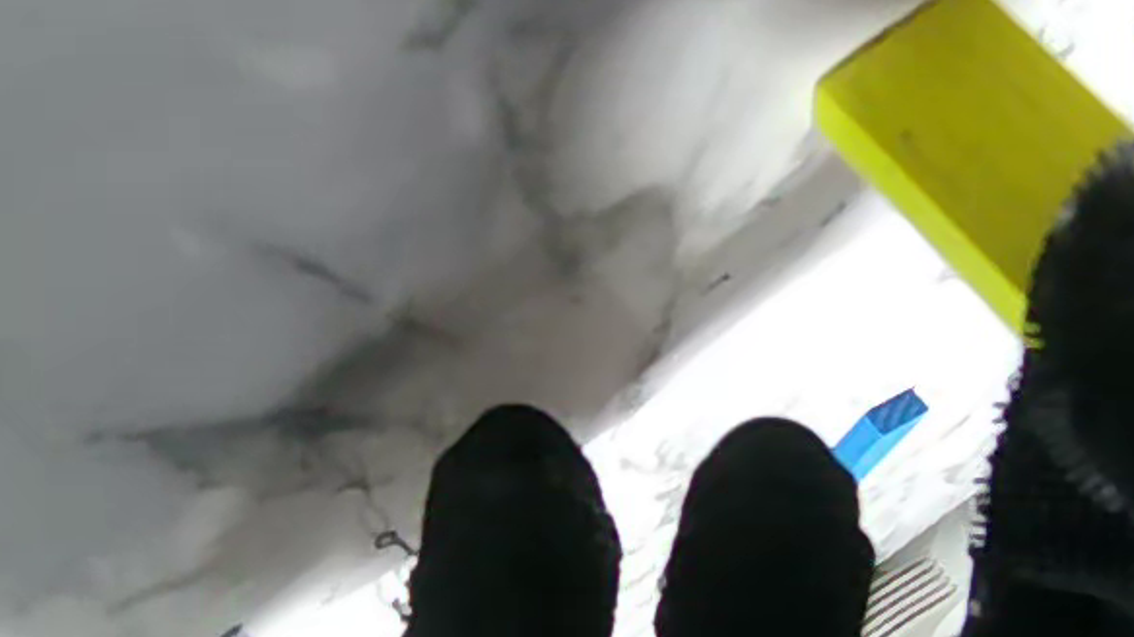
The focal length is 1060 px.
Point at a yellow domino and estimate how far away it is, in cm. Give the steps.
Pixel: (966, 136)
Endpoints: (909, 222), (1065, 65)
Apparent span = √((1065 − 909)² + (222 − 65)²) = 221 px
Real span ≈ 2.1 cm
Depth = focal length × real span / apparent span = 1060 × 2.1 / 221 = 10.1 cm
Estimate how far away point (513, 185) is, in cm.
8.4
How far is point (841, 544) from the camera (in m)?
0.107
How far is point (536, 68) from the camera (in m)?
0.075
